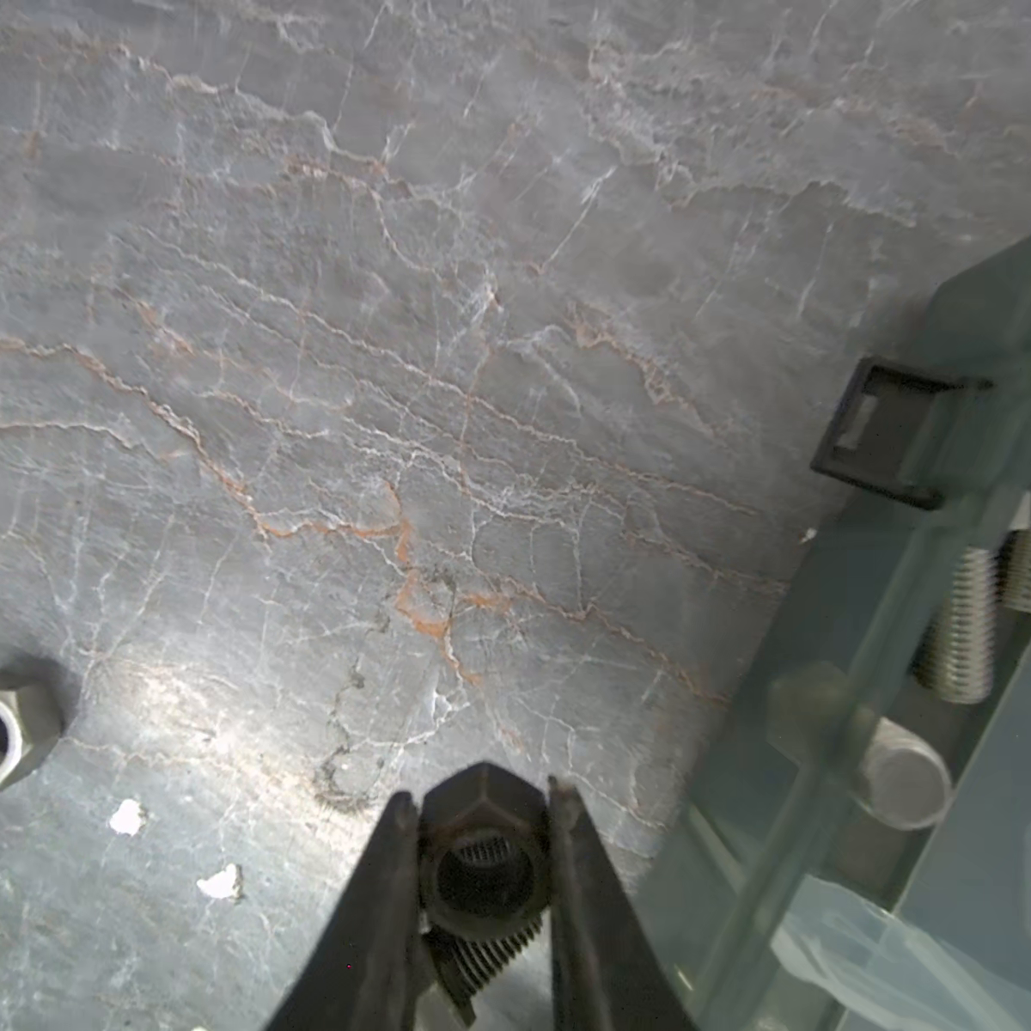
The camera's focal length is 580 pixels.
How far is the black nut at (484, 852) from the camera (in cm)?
8.7
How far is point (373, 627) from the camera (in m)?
0.154
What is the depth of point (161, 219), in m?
0.157
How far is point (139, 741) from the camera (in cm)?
15.5
